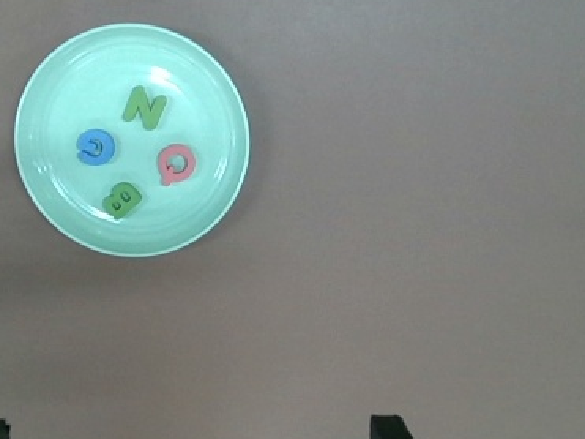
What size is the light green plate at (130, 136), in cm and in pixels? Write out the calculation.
True size: about 19.6 cm
Edge pixels: (48, 56), (215, 223)
Size in the image = sqrt((215 - 48)^2 + (223 - 56)^2) = 236 px
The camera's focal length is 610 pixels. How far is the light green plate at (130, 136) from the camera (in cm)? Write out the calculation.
Depth = focal length * true size / size in the image = 610 * 19.6 / 236 = 50.7 cm
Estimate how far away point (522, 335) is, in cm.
59.4
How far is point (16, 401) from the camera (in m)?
0.591
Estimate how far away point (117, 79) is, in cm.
52.5
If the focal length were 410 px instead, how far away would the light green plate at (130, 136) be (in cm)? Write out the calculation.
Depth = focal length * true size / size in the image = 410 * 19.6 / 236 = 34.1 cm
